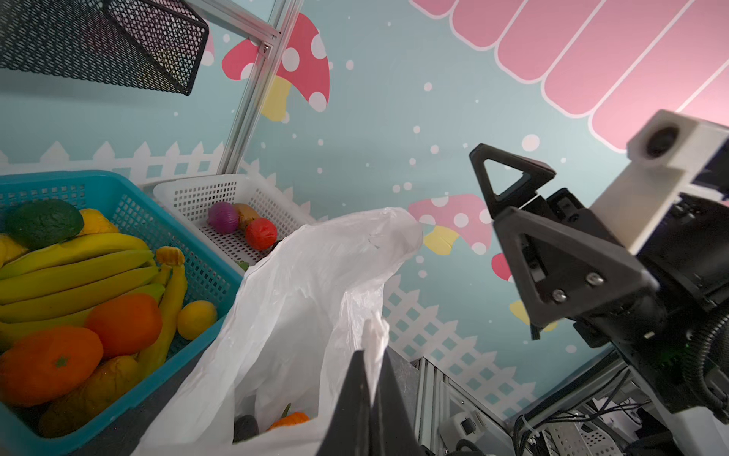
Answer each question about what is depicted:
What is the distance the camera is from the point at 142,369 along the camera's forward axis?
0.33 m

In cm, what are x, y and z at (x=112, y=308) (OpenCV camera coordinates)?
(-32.0, 10.3, 31.7)

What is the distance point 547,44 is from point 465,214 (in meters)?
0.33

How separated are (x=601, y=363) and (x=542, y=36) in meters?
0.66

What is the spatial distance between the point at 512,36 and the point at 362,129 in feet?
1.08

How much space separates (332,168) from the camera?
2.107 feet

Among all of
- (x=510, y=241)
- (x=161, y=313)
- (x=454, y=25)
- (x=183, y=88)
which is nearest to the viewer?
(x=510, y=241)

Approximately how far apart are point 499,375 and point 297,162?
0.73m

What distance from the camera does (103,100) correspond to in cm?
40.2

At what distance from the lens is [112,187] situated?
453 mm

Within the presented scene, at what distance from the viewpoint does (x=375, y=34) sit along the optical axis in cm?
53.9

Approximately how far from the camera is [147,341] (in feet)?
1.09

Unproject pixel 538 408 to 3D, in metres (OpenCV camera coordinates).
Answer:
(0.430, 0.447, 0.646)

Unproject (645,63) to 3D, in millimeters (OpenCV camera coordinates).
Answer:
(467, -247, 429)

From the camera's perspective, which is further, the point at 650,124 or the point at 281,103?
the point at 281,103

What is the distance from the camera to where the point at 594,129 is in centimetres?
47.2

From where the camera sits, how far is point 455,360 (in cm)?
68.1

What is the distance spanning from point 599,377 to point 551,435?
0.848 ft

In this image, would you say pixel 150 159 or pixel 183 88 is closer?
pixel 183 88

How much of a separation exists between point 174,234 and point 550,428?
1.01 m

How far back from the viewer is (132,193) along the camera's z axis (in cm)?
45.4

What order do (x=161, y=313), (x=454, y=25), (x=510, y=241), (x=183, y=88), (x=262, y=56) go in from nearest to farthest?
(x=510, y=241) < (x=183, y=88) < (x=161, y=313) < (x=454, y=25) < (x=262, y=56)
